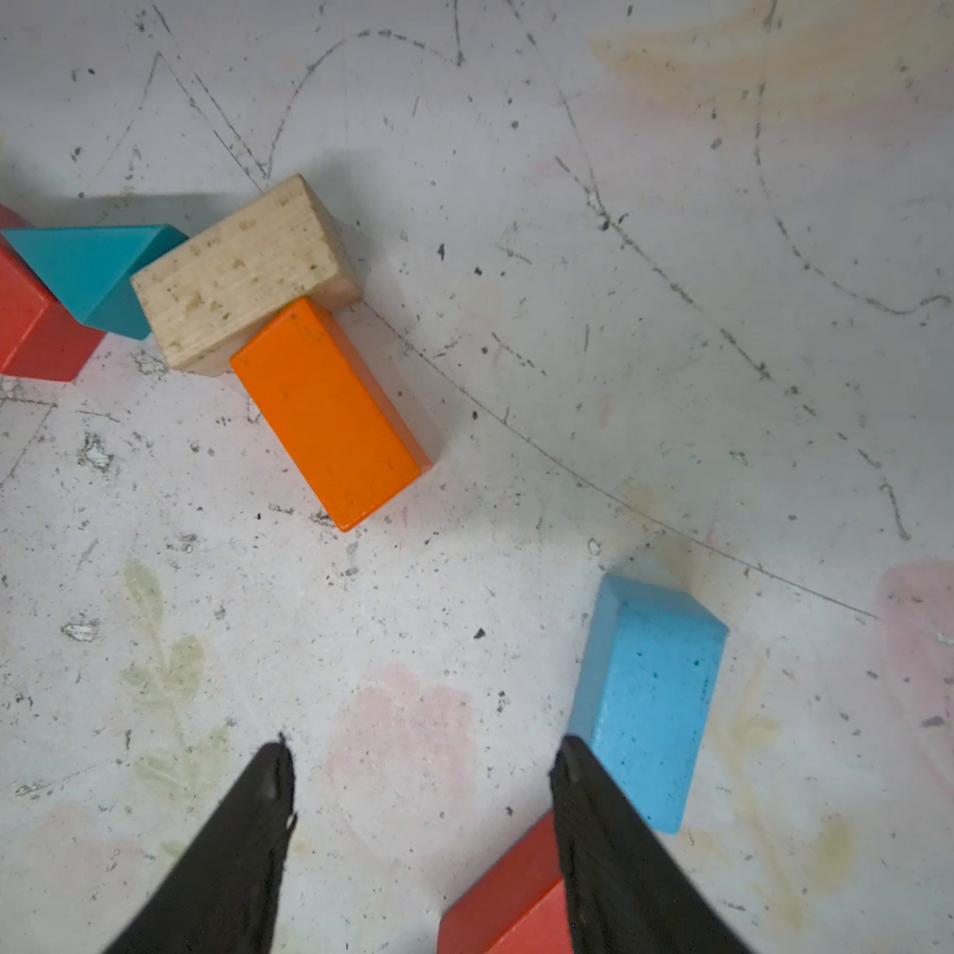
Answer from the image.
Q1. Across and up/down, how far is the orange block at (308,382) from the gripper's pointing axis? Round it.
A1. To center the orange block at (308,382) on the tool axis, the gripper moves 3 cm to the left and 4 cm up.

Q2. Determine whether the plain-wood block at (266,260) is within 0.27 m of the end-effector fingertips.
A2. yes

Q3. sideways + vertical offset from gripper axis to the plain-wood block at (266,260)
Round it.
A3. It's 4 cm to the left and 7 cm up.

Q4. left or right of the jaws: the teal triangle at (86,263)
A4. Looks like left.

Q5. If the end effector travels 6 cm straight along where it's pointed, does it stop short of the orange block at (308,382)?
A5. yes

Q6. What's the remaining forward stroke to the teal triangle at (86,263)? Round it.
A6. 11 cm or so.

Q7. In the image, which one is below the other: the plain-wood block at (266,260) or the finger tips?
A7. In the image, the finger tips are below the plain-wood block at (266,260).

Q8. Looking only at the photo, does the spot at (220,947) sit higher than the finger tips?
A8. No.

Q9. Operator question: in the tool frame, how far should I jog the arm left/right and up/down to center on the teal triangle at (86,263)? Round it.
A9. In the gripper's frame, pointing the fingers straight at the teal triangle at (86,263) calls for a shift of 10 cm to the left and 7 cm up.

